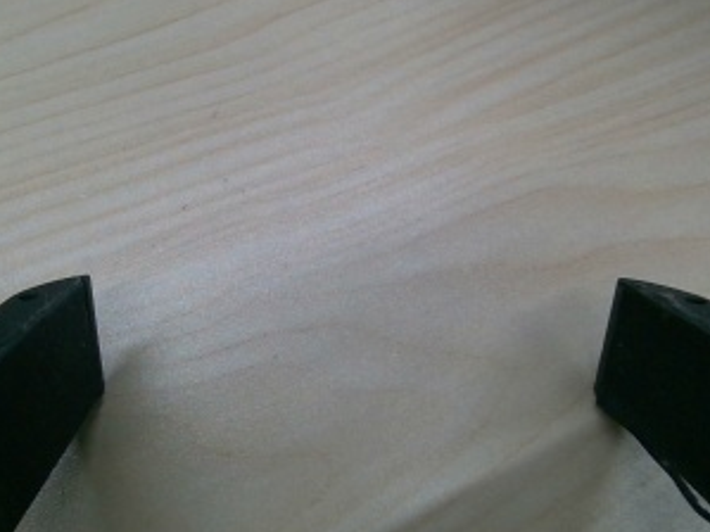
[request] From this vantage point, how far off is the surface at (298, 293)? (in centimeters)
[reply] I'd say 10.6 cm.
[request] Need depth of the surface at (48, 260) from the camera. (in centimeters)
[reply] Somewhere near 10.5 cm.
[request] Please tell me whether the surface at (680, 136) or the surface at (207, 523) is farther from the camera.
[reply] That would be the surface at (680, 136).
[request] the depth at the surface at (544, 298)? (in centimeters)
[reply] 10.9 cm.
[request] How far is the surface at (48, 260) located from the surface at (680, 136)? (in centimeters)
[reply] About 14.9 cm apart.
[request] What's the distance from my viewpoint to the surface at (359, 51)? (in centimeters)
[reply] The surface at (359, 51) sits about 13.8 cm away.
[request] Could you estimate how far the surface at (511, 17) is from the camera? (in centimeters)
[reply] I'd say 14.7 cm.
